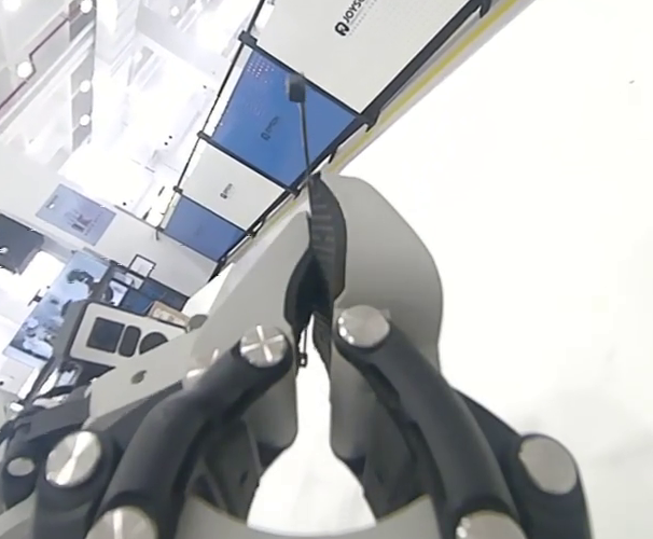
When the surface at (162,101) and the surface at (184,513) are compared by camera distance, the farther is the surface at (162,101).
The depth of the surface at (327,210) is 110 mm.
From the camera's viewpoint, the closer of the surface at (147,95) and the surface at (400,403) is the surface at (400,403).
The depth at the surface at (487,59) is 470 mm.
Looking through the camera, the surface at (154,446) is about 75 mm away.
The distance of the surface at (400,403) from the surface at (487,59) is about 487 mm.
The distance separating the surface at (147,95) and the surface at (184,513) is roughly 6050 mm.
